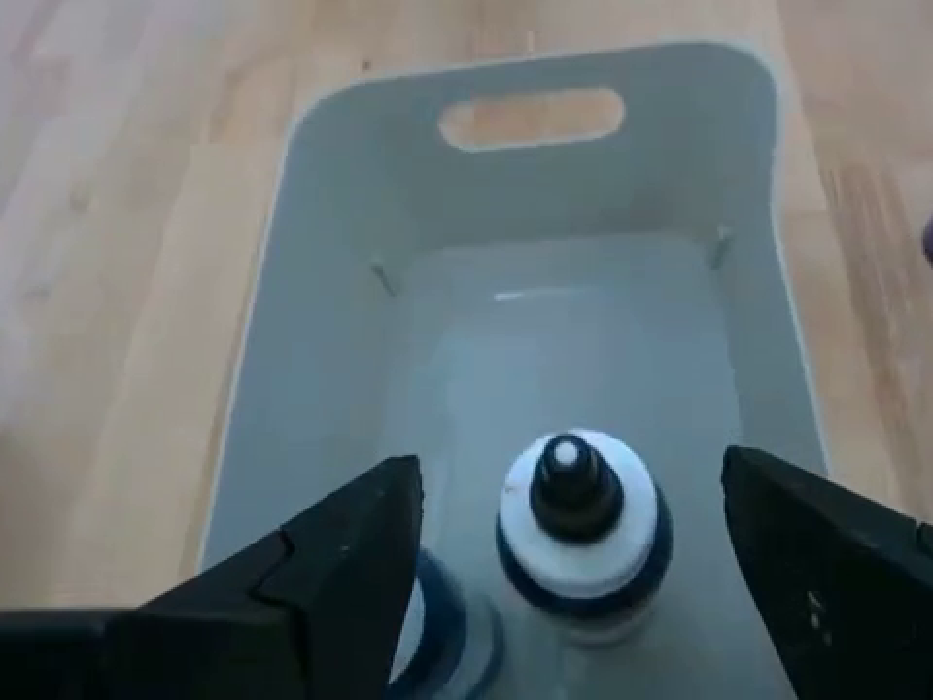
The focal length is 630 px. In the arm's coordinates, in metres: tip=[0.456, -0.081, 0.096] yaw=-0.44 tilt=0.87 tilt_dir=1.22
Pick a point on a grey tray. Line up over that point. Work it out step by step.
Grey tray: pixel (525, 331)
Where the gripper would land: (578, 576)
Gap right in the image: about -0.014 m
Gap up in the image: about 0.087 m
Image right, in the arm's axes = (cos(yaw), sin(yaw)) = (cos(-0.44), sin(-0.44)) = (0.905, -0.426)
Image up, in the arm's axes = (-sin(yaw), cos(yaw)) = (0.426, 0.905)
Move = gap right * image right + gap up * image up = -0.014 * (0.905, -0.426) + 0.087 * (0.426, 0.905) = (0.024, 0.085) m
Target = tip + move = (0.456, -0.081) + (0.024, 0.085) = (0.480, 0.004) m
Distance to move = sqrt(0.024^2 + 0.085^2) = 0.088 m
Lined up before the move (within 0.02 m)? 0.088 >= 0.02, so no
